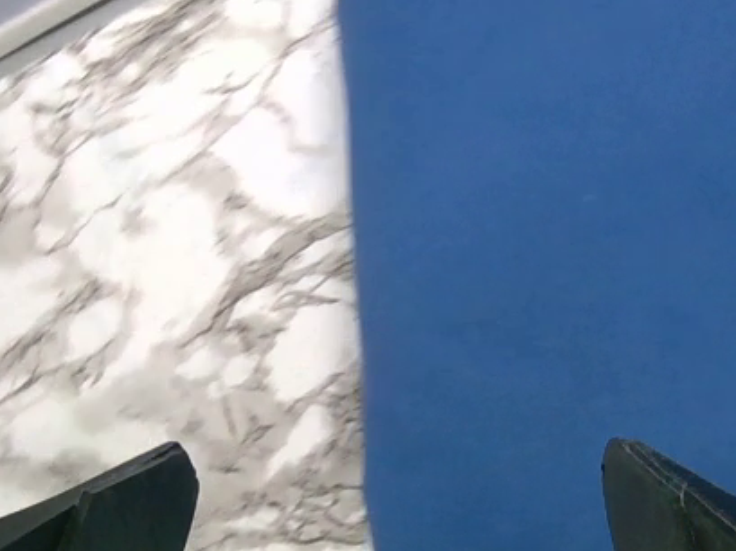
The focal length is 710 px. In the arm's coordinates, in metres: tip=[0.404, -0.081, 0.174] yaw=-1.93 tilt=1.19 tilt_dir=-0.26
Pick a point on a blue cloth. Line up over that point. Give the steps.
Blue cloth: pixel (679, 184)
Going straight down, the gripper lands at: (473, 505)
Gap right in the image ≈ 0.076 m
Gap up in the image ≈ 0.102 m
Image right, in the arm's axes = (cos(yaw), sin(yaw)) = (cos(-1.93), sin(-1.93)) = (-0.352, -0.936)
Image up, in the arm's axes = (-sin(yaw), cos(yaw)) = (0.936, -0.352)
Move = gap right × image right + gap up × image up = 0.076 × (-0.352, -0.936) + 0.102 × (0.936, -0.352) = (0.069, -0.107) m
New position = tip + move = (0.404, -0.081) + (0.069, -0.107) = (0.473, -0.188) m
Length of the move = √(0.069² + (-0.107)²) = 0.127 m
Lined up to begin with (within 0.02 m)? 0.127 ≥ 0.02, so no
